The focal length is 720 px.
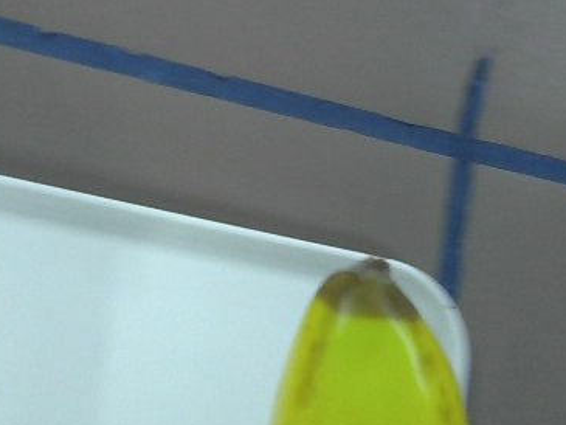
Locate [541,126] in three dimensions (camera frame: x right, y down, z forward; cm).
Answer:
(10.7, -3.6, 29.5)

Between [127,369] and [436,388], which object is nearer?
[436,388]

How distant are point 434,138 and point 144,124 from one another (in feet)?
0.373

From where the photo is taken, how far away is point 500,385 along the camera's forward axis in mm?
285

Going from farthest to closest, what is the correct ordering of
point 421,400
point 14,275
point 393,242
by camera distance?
point 393,242
point 14,275
point 421,400

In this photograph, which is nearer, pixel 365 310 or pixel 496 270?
pixel 365 310

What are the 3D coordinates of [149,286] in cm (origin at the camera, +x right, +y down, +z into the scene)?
(-4.8, 2.7, 26.4)

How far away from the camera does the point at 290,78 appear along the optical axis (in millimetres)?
278

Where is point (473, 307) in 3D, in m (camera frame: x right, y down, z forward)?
(0.076, 0.038, 0.285)

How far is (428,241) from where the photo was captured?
0.931 ft

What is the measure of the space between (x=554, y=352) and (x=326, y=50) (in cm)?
15.2

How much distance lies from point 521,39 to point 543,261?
0.302 ft

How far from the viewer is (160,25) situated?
10.67 inches

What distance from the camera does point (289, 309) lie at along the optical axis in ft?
0.889

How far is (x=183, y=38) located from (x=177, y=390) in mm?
130

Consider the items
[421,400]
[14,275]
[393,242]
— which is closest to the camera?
[421,400]

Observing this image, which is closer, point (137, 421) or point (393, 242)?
point (137, 421)

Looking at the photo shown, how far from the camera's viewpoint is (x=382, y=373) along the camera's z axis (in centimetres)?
11.3

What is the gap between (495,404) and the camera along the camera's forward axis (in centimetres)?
28.5

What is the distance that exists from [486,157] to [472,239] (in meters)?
0.034

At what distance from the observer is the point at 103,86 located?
0.874 ft

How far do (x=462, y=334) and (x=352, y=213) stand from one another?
62 mm

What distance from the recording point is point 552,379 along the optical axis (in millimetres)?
289
